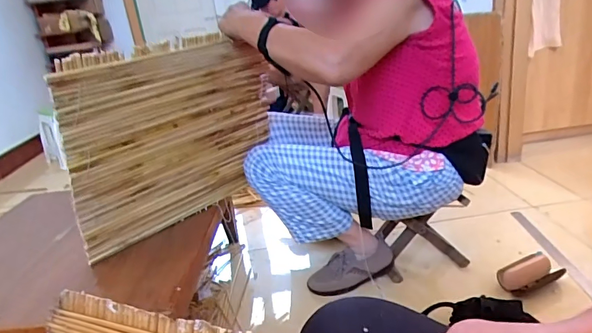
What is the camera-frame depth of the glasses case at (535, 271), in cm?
102.4
